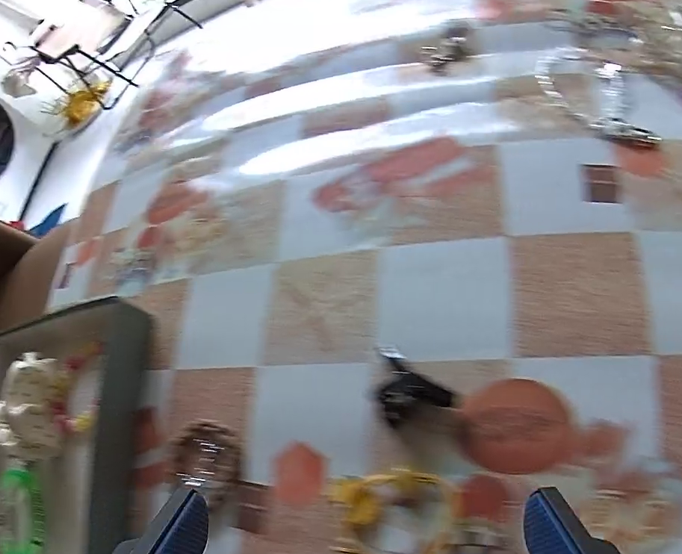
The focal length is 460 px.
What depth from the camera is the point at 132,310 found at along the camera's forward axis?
0.281 m

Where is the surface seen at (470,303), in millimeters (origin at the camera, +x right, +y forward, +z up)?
(61, 212, -11)

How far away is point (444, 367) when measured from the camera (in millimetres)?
203

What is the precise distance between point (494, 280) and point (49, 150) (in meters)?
2.619

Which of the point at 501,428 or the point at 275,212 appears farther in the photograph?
the point at 275,212

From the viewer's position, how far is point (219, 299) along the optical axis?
279 mm

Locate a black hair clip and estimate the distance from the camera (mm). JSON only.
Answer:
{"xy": [410, 392], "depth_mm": 189}

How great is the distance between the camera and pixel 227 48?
43.1cm

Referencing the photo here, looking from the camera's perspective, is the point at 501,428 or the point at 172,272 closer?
the point at 501,428

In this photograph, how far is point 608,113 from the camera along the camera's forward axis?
0.752 feet

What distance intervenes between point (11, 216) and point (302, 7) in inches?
84.36

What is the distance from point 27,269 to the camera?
69.8cm

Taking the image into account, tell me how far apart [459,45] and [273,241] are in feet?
0.643

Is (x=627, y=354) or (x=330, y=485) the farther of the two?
(x=330, y=485)

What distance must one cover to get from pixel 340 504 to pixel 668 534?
149 millimetres

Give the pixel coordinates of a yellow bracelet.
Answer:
(395, 523)

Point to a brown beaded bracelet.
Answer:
[208,461]

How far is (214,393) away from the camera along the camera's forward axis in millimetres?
249

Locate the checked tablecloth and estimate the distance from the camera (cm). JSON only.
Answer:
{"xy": [586, 303], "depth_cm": 18.9}

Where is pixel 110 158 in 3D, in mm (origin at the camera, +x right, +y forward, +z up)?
(-245, 442, 138)

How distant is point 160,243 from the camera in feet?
1.091
